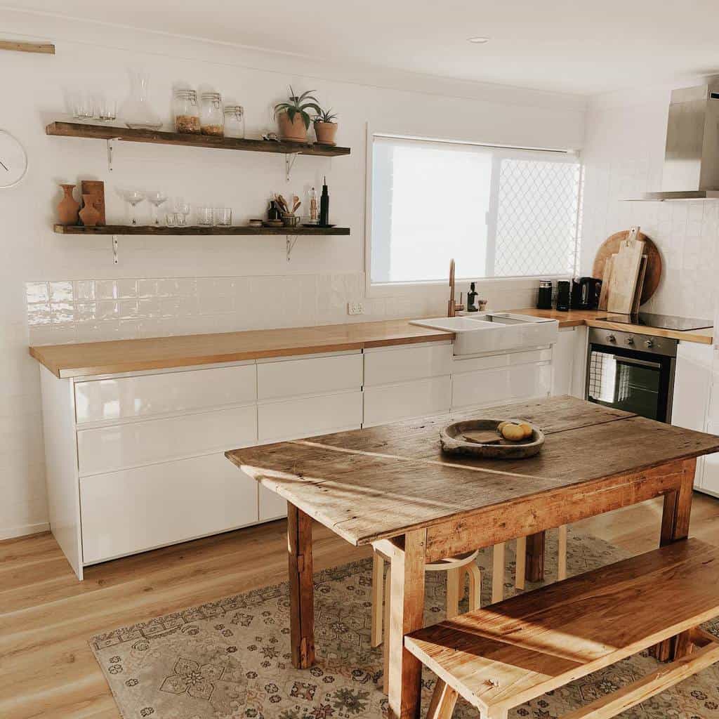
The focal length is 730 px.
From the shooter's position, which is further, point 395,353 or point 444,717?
point 395,353

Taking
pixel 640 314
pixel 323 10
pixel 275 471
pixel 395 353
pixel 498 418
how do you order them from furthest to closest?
pixel 640 314 > pixel 395 353 > pixel 323 10 > pixel 498 418 > pixel 275 471

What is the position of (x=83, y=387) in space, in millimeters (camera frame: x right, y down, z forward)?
(-1209, 124, 3178)

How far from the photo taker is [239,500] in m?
3.74

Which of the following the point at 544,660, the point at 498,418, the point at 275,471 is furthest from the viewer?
the point at 498,418

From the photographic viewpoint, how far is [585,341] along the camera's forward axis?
509 cm

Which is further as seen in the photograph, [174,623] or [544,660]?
[174,623]

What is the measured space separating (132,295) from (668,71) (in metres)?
3.57

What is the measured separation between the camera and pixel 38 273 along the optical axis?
3666 millimetres

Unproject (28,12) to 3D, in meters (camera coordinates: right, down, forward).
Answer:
(-1.55, -1.63, 3.40)

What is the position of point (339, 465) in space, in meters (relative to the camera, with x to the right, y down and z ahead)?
(-0.07, 0.35, 2.38)

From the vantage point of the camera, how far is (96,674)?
8.66 ft

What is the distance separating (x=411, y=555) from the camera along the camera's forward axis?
2.04 meters

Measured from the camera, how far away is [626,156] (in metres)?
5.36

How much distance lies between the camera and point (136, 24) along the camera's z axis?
362cm

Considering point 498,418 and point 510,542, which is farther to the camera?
point 510,542

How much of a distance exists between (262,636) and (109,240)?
7.15ft

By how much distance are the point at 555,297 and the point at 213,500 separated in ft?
10.7

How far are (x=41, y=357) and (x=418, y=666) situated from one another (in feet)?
7.62

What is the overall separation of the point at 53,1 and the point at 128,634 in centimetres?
274

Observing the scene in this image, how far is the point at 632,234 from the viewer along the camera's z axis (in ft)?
17.4

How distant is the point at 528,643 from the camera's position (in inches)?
79.0

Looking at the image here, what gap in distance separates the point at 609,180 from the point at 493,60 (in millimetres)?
1689
